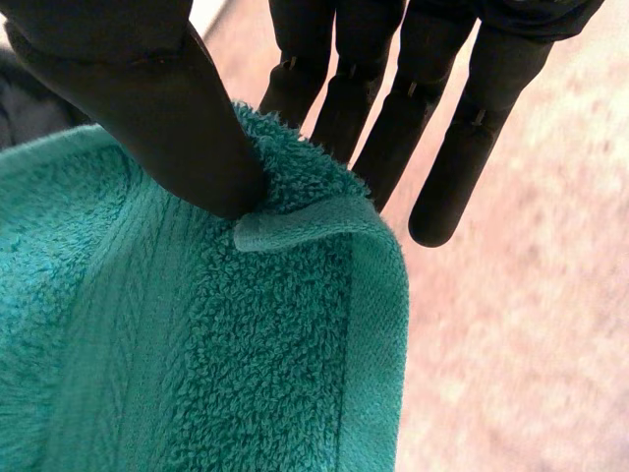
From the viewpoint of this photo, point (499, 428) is 54 cm away.
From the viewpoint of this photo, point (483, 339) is 57 cm away.
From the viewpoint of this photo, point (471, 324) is 58 cm away.
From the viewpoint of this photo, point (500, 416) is 54 cm away.
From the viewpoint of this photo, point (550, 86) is 58 cm away.
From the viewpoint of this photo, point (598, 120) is 55 cm away.
